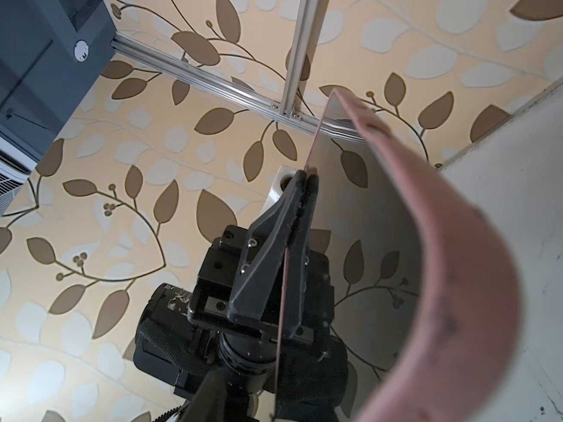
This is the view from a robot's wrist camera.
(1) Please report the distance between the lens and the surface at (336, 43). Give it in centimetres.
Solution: 59.4 centimetres.
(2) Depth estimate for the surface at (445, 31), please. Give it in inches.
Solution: 19.9 inches.
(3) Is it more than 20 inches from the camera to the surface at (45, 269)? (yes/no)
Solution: Yes.
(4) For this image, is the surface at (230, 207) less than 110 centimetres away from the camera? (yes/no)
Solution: Yes.
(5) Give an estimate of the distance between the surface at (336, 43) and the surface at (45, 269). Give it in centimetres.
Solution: 78.7 centimetres.
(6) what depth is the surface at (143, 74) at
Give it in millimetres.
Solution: 819 millimetres.
